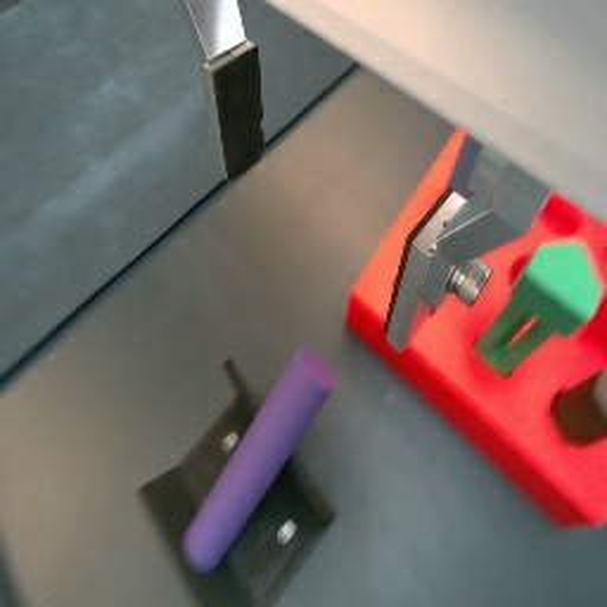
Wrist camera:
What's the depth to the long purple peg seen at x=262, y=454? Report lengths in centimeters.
25.5 centimeters
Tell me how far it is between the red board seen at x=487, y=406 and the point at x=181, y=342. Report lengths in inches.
11.2 inches
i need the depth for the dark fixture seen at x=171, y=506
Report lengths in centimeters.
30.2 centimeters
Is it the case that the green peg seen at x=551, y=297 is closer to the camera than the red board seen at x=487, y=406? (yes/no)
yes
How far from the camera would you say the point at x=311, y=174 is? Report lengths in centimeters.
44.8 centimeters
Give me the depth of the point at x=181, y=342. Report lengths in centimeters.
37.7 centimeters
